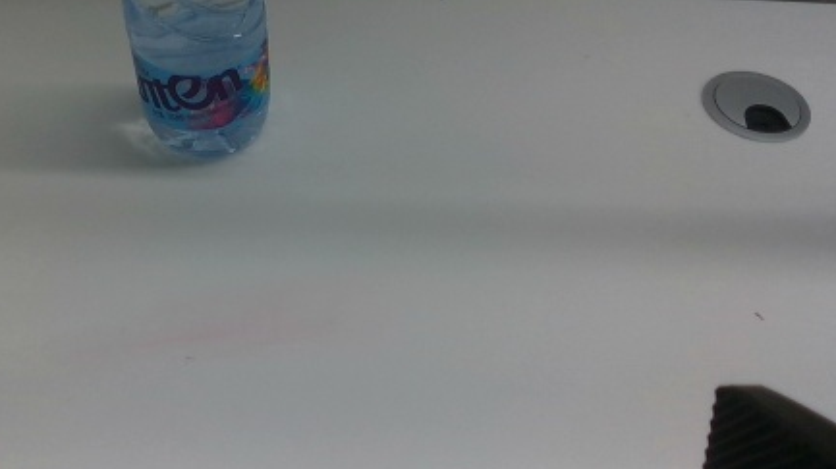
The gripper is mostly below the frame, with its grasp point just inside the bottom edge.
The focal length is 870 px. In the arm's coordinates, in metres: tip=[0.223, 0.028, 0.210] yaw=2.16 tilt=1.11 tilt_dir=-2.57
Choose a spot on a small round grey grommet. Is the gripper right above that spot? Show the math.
Small round grey grommet: pixel (755, 107)
Where the gripper would land: below the picture
Offset right in the picture ≈ 0.236 m
Offset up in the picture ≈ 0.320 m
Picture right, in the arm's axes = (cos(yaw), sin(yaw)) = (cos(2.16), sin(2.16)) = (-0.556, 0.831)
Picture up, in the arm's axes = (-sin(yaw), cos(yaw)) = (-0.831, -0.556)
Move = offset right × picture right + offset up × picture up = 0.236 × (-0.556, 0.831) + 0.320 × (-0.831, -0.556) = (-0.397, 0.018) m
New position = tip + move = (0.223, 0.028) + (-0.397, 0.018) = (-0.174, 0.046) m
Length of the move = √((-0.397)² + 0.018²) = 0.397 m
Lined up (within 0.02 m)? 0.397 ≥ 0.02, so no
